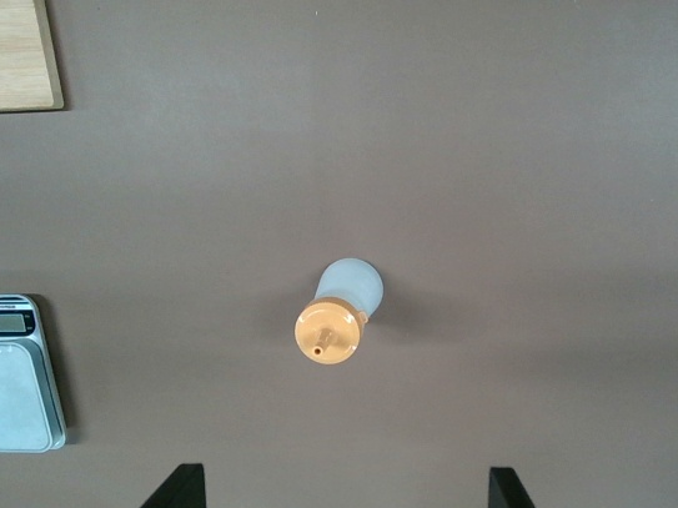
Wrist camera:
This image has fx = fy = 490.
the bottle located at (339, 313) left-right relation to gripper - Left.
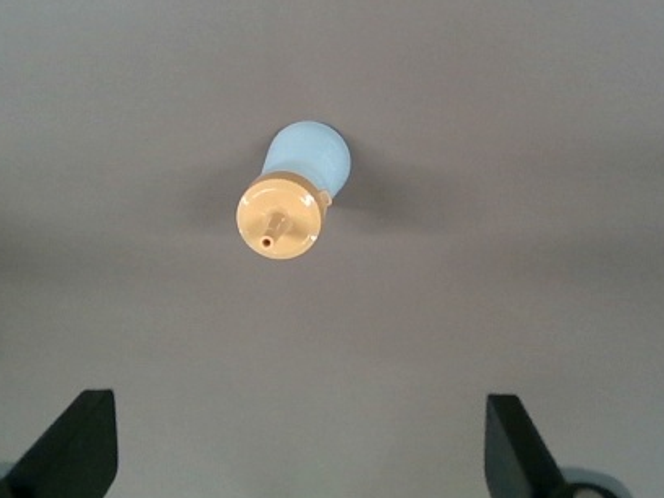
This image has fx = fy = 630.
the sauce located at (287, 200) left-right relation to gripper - Left.
